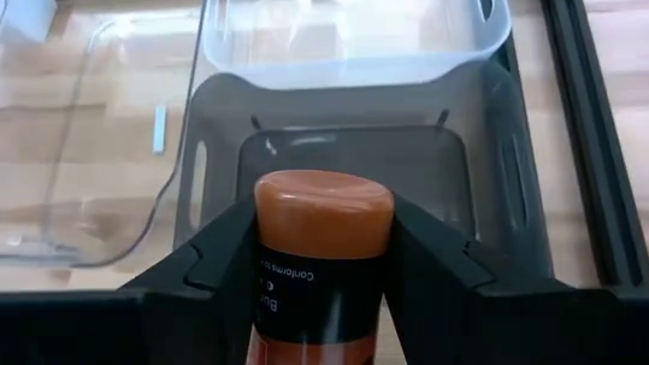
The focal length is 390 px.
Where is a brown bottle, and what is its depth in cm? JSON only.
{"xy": [323, 249], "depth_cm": 8.3}
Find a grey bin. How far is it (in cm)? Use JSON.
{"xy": [343, 160], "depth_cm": 30.9}
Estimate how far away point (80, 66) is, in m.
0.385
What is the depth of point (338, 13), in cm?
35.7
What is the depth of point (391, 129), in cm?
31.0
